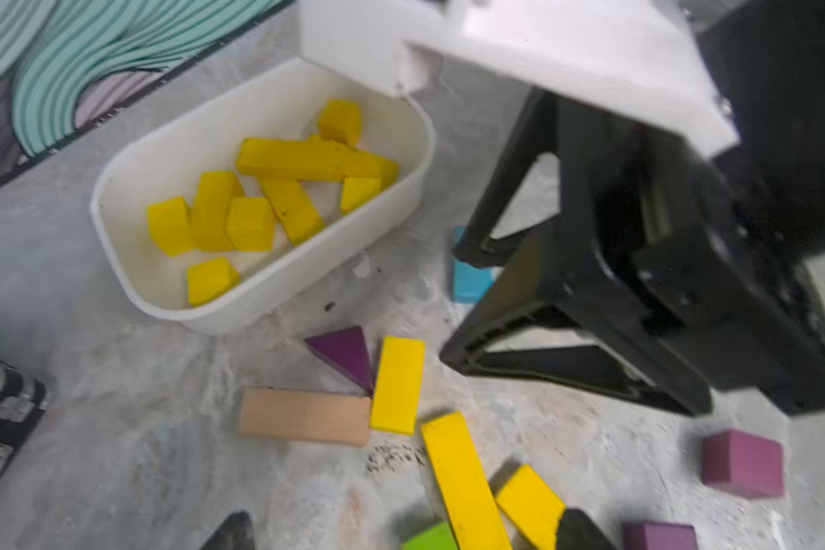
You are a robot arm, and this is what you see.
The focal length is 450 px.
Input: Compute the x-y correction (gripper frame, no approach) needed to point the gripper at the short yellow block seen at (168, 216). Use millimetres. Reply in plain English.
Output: The in-plane displacement from the gripper axis to the short yellow block seen at (168, 216) amounts to 189 millimetres to the left and 36 millimetres down.
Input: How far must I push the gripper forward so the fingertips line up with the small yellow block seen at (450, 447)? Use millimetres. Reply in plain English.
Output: The approach-axis offset between the TCP and the small yellow block seen at (450, 447) is 147 millimetres.
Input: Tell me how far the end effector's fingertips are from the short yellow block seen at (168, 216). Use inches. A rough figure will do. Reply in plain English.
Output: The distance separating the short yellow block seen at (168, 216) from the fingertips is 13 inches.
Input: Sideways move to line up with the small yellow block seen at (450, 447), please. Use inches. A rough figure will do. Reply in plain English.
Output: The lateral move that lines the hand up with the small yellow block seen at (450, 447) is 1 inch right.
